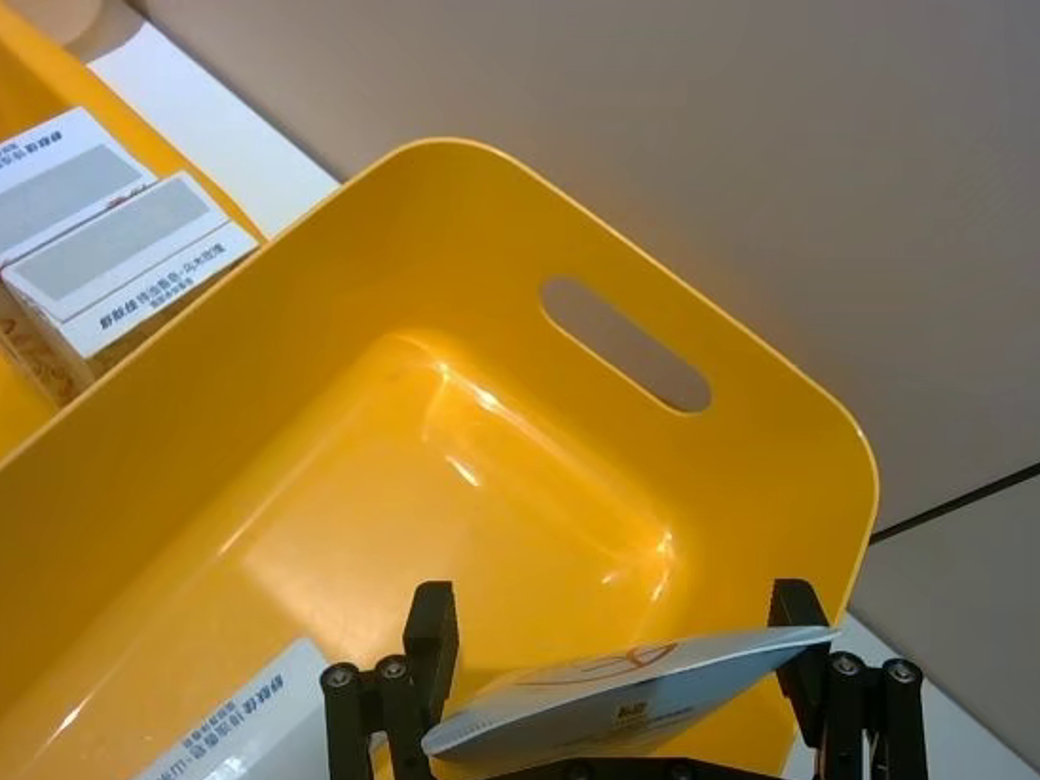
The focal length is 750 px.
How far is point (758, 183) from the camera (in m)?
0.239
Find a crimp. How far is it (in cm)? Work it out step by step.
Location: (621, 691)
Endpoints: (423, 738), (794, 657)
Size in the image = √((794 − 423)² + (738 − 657)²) = 380 px
Actual size ≈ 7.2 cm
Depth = focal length × actual size / size in the image = 750 × 7.2 / 380 = 14.2 cm
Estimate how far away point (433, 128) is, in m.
0.313
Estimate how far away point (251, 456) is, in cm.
29.5
